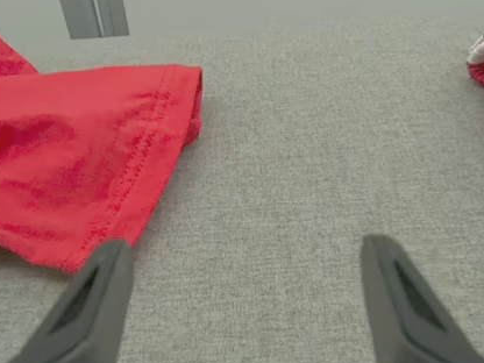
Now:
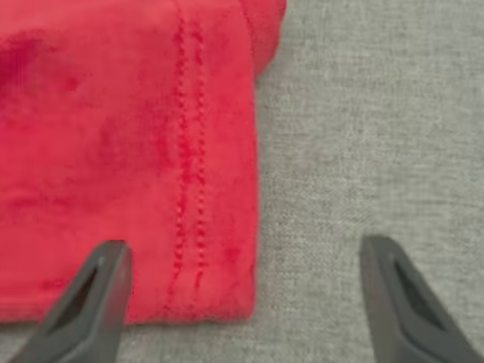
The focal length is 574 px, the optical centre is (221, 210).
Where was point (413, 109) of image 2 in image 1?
[198, 166]
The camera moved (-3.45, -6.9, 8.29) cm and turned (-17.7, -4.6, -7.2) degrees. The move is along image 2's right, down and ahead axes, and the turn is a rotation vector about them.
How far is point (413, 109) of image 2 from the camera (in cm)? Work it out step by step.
Match in image 1: (198, 166)
Lens distortion: small
With the camera's turn undone = (198, 166) rotated by (17.7, 4.6, 7.2) degrees = (262, -22)
Parallax in x = 262 - 413 = -151 px
Pixels from centre = 262 - 221 = 41 px
Depth = (focal length * move right - pixels from centre * move ahead) / parallax = (574 * (-3.45) - 41 * 8.29) / (-151) = (-1980.3 - 339.89) / (-151) = -2320.19 / (-151) = 15.4 cm
